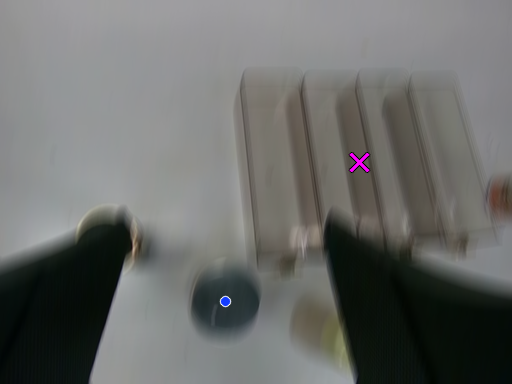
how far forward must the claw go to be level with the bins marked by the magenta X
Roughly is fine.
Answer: About 25cm
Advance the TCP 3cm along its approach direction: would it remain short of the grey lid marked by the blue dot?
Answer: No
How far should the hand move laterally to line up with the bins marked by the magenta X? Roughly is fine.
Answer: Right: 18cm
